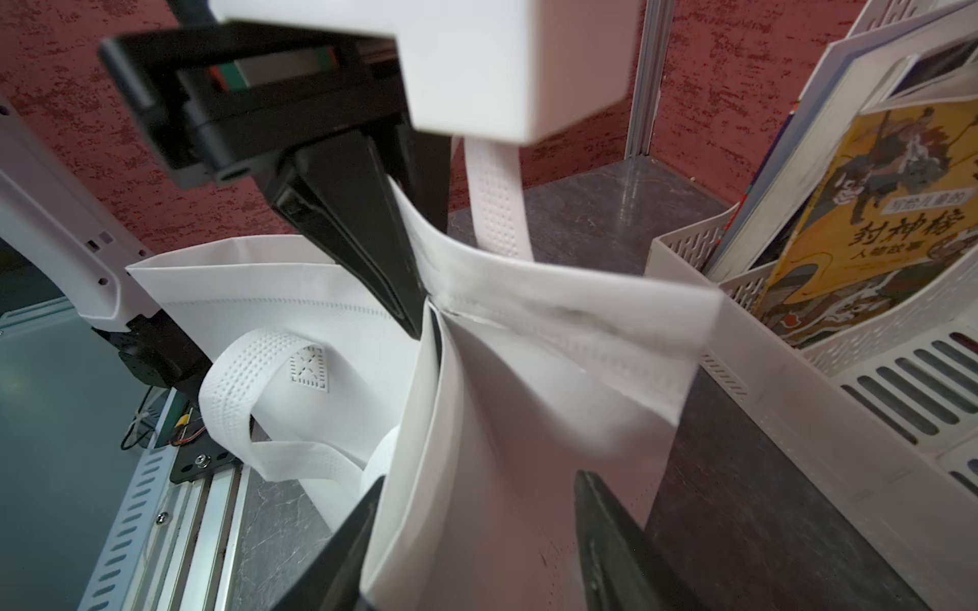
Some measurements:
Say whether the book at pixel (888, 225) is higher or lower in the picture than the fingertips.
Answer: higher
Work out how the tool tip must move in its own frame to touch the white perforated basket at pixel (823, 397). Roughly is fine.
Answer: 25 cm right, 8 cm down, 13 cm forward
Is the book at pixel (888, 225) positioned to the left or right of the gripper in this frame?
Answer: right
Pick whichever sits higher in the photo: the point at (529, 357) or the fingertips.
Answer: the point at (529, 357)
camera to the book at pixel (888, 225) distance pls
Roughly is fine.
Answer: roughly 25 cm
